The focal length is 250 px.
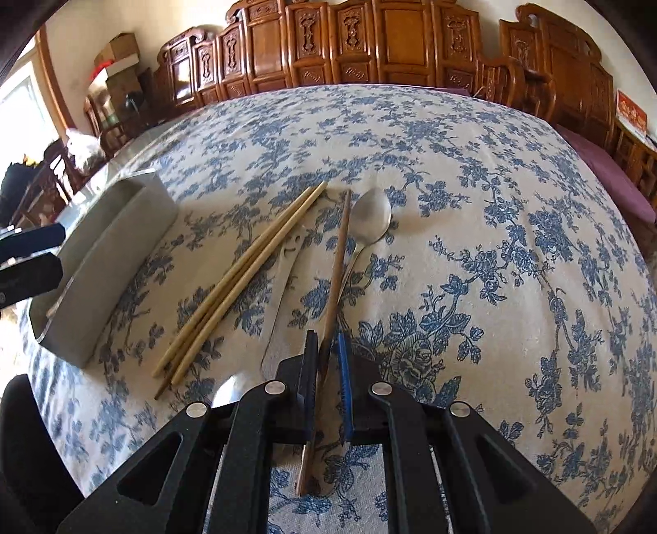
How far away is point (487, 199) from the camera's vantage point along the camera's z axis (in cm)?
18.5

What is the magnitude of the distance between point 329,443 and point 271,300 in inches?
3.53

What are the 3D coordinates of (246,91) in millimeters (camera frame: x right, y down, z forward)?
(-460, -1063, 1110)

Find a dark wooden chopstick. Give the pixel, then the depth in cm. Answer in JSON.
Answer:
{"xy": [339, 263], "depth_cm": 16.1}

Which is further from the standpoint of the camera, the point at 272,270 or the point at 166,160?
the point at 166,160

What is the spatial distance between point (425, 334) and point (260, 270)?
0.371 ft

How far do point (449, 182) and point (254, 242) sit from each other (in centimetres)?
17.9

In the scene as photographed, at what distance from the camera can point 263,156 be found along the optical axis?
27.9 cm

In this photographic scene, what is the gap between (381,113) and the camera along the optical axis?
0.330 meters

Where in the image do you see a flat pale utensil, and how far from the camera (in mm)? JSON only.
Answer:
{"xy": [283, 284], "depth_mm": 160}

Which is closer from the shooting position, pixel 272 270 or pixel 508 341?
pixel 508 341

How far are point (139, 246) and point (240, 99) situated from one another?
61.9 centimetres

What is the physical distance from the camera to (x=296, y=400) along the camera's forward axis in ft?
0.252

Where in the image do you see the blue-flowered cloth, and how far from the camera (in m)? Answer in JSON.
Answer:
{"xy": [472, 173], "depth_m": 0.211}

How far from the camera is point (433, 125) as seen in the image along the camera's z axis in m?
0.288

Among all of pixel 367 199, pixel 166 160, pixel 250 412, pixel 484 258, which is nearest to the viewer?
pixel 250 412

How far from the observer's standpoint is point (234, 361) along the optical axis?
0.133 m

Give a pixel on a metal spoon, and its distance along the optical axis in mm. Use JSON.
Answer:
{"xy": [372, 220], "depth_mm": 175}

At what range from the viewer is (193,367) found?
133 mm

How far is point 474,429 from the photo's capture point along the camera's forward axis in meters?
0.056

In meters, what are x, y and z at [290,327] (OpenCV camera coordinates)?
(-0.021, 0.029, 0.142)
